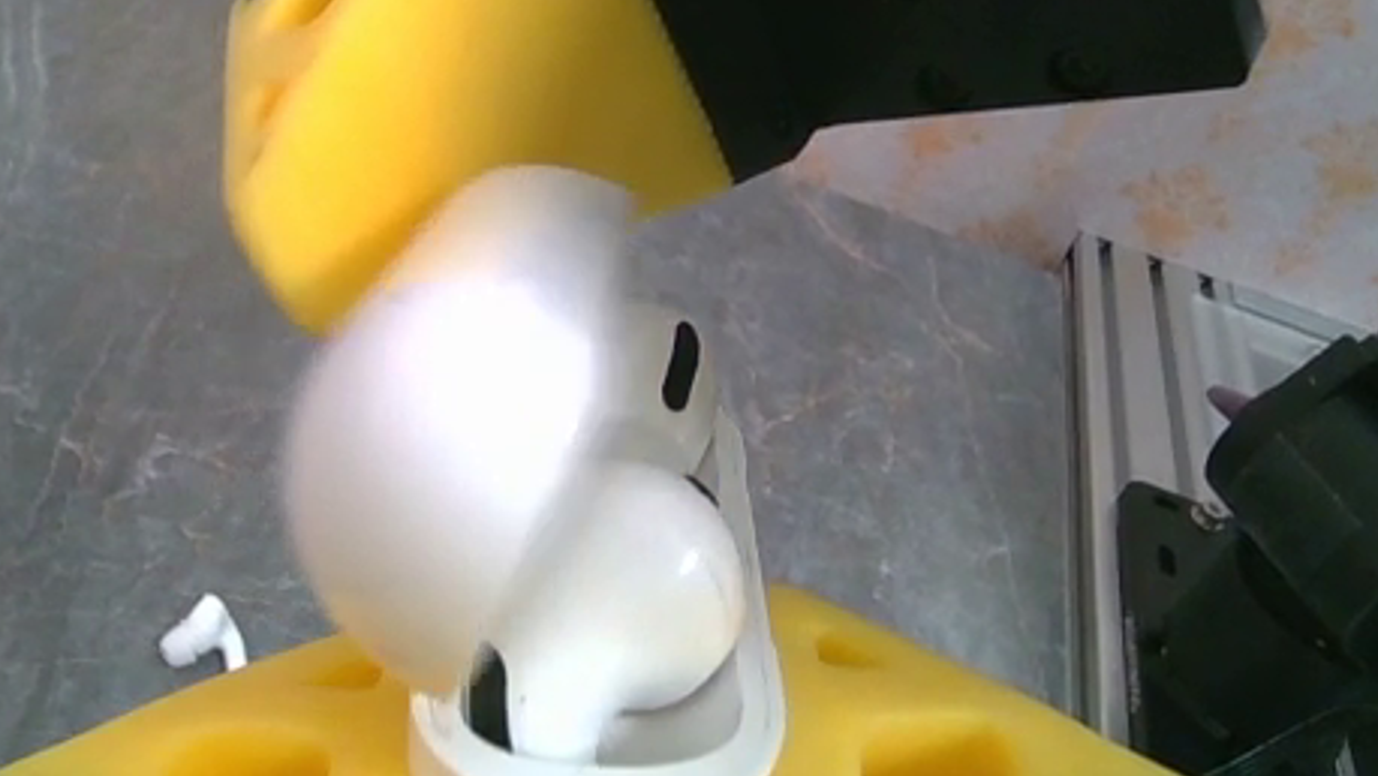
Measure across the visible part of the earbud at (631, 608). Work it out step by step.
True size ≈ 1.6 cm
Endpoints: (546, 755), (699, 493)
Size in the image = √((699 - 546)² + (755 - 493)²) = 303 px
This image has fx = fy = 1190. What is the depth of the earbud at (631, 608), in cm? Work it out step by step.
Distance from the camera = focal length × true size / size in the image = 1190 × 1.6 / 303 = 6.3 cm
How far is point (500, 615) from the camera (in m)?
0.063
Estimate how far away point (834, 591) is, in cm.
43.8
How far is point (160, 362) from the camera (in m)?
0.456
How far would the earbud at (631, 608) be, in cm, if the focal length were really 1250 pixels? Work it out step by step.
Distance from the camera = focal length × true size / size in the image = 1250 × 1.6 / 303 = 6.6 cm
